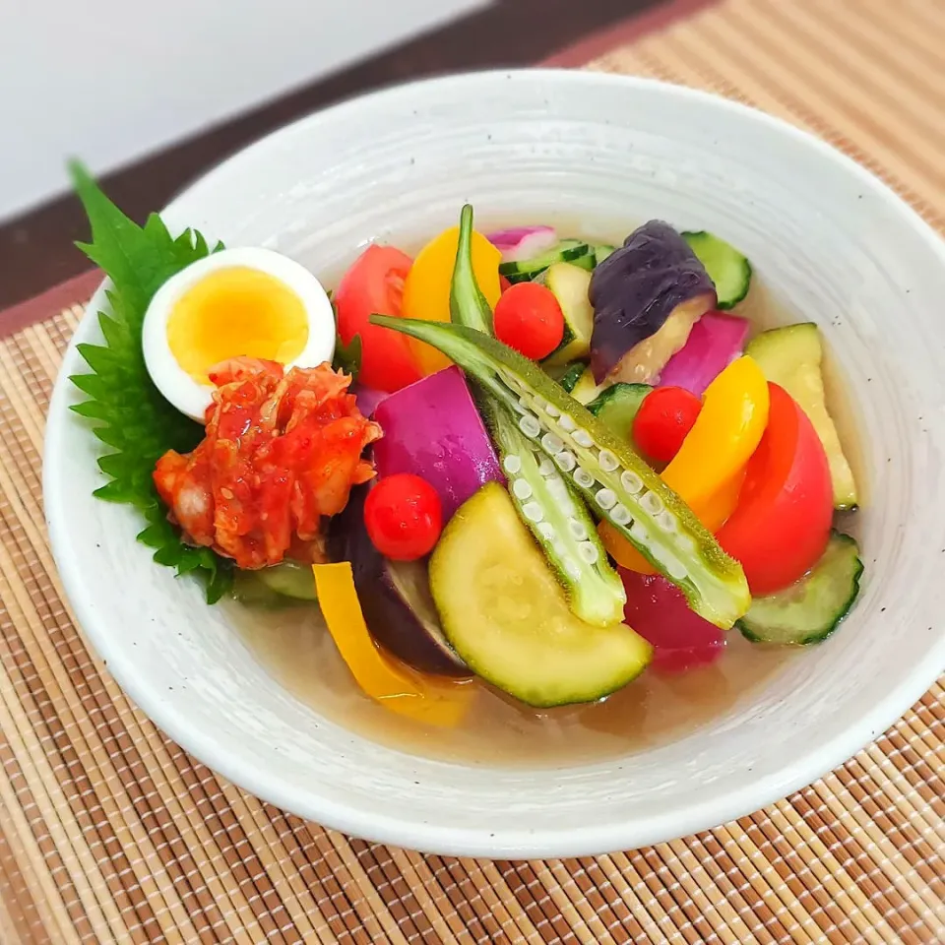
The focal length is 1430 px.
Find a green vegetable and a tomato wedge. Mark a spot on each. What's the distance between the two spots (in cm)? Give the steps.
Green vegetable: pixel (132, 382), depth ~ 32.0 cm
Tomato wedge: pixel (782, 501), depth ~ 29.8 cm
Gap across the image ~ 14.3 cm
Depth gap = 32.0 - 29.8 = 2.2 cm
Distance = sqrt(gap across the image**2 + depth gap**2) = sqrt(14.3**2 + 2.2**2) = 14.5 cm
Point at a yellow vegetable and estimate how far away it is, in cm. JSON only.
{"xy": [710, 456], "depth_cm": 29.5}
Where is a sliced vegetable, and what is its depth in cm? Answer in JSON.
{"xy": [540, 479], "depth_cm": 30.6}
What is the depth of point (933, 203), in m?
0.380
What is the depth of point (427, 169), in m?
0.360
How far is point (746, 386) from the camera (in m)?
0.298
